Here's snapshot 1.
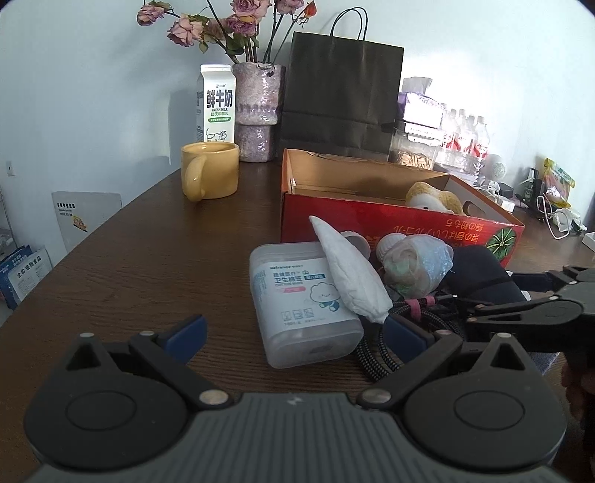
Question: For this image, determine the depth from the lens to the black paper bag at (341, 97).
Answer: Around 55 centimeters.

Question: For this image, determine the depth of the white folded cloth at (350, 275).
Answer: Around 18 centimeters.

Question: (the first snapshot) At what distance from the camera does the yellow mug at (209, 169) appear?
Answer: Around 39 centimeters.

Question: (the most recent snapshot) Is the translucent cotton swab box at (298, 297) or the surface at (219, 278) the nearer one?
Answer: The translucent cotton swab box at (298, 297).

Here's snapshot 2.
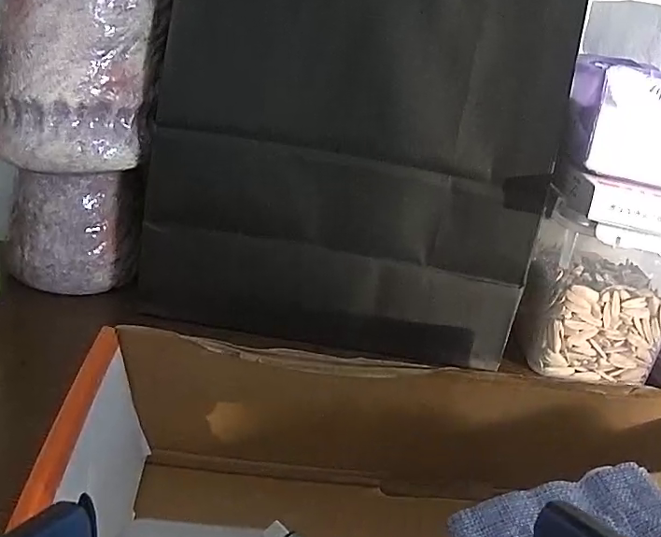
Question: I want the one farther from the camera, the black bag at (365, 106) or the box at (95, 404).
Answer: The black bag.

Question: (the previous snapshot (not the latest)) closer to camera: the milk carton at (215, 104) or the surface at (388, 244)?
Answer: The surface at (388, 244).

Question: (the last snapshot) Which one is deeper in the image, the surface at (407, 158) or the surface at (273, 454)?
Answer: The surface at (407, 158).

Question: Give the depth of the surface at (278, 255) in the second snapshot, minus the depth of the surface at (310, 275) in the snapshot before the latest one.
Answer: 27 centimeters.

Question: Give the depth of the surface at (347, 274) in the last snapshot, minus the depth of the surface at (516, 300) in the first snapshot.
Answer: 27 centimeters.

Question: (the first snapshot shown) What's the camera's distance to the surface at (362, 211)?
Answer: Around 27 centimeters.

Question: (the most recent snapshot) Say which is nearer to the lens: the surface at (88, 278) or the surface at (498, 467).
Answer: The surface at (498, 467).

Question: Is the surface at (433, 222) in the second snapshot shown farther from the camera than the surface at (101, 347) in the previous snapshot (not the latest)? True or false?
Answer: True.

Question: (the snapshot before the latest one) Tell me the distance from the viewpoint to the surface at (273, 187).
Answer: Around 49 centimeters.

